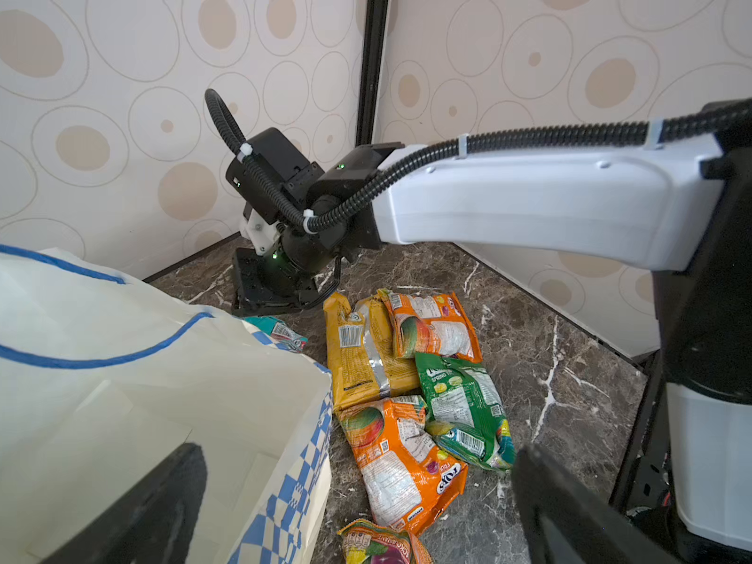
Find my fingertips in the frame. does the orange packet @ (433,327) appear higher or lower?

Higher

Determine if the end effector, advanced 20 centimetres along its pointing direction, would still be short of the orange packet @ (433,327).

Yes

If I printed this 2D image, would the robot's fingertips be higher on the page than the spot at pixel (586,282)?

No

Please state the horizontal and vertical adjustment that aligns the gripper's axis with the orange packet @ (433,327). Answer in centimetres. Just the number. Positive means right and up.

11.6, -19.5

